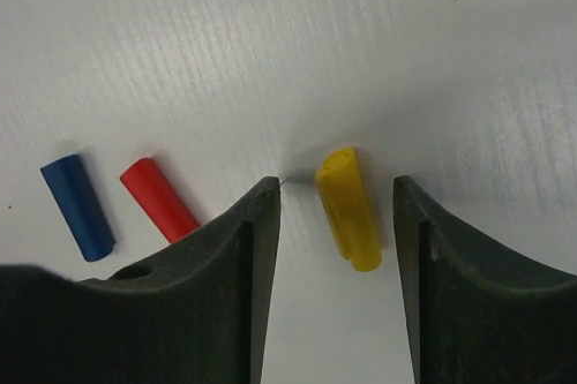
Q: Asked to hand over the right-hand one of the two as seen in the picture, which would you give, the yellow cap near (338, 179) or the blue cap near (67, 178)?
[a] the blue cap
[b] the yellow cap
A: b
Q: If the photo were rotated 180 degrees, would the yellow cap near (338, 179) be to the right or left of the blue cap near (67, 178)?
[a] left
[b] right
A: a
